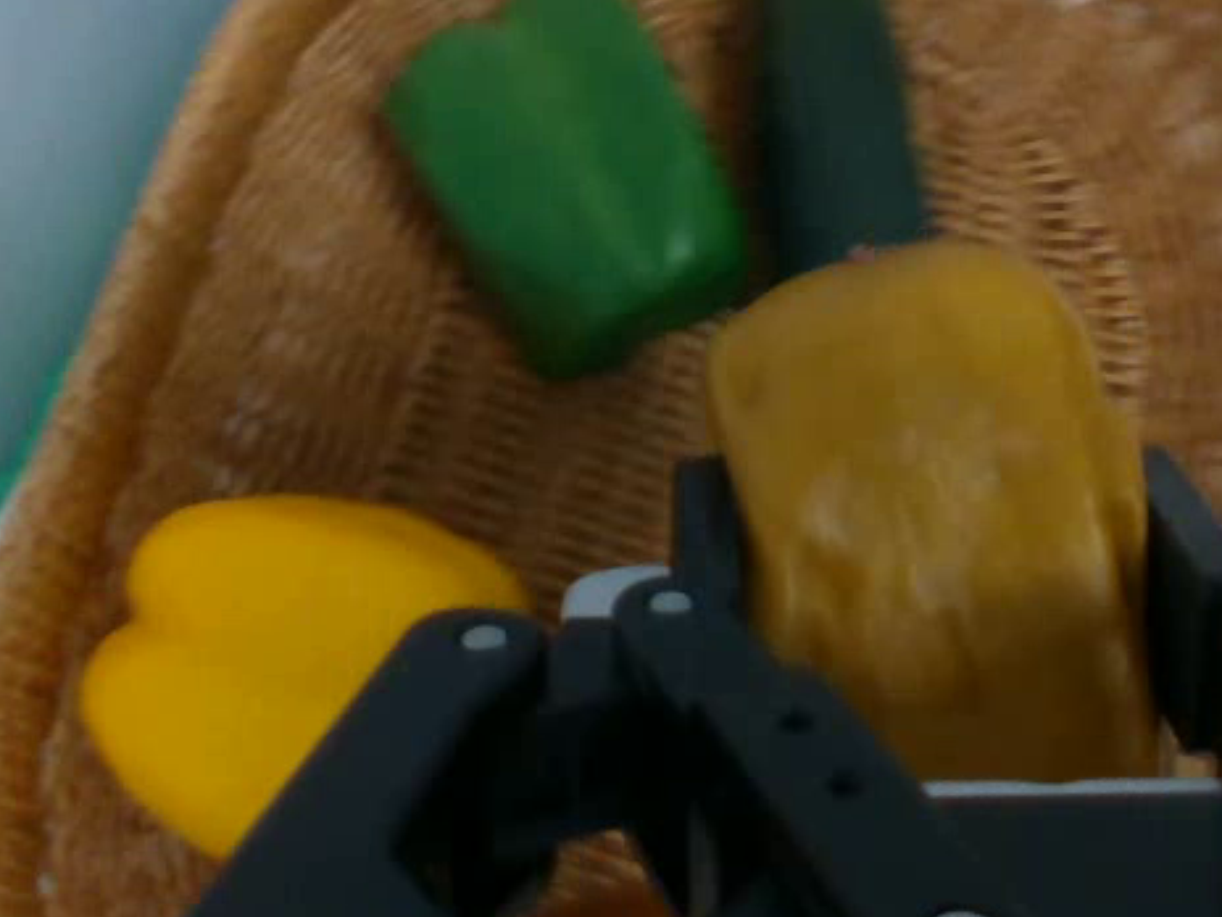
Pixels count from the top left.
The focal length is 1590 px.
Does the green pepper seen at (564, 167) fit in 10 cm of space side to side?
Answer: yep
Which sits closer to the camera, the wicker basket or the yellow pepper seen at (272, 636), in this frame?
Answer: the yellow pepper
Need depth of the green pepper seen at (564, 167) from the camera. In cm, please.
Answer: approx. 34.6 cm
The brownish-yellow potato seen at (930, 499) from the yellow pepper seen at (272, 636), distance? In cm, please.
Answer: approx. 17.2 cm
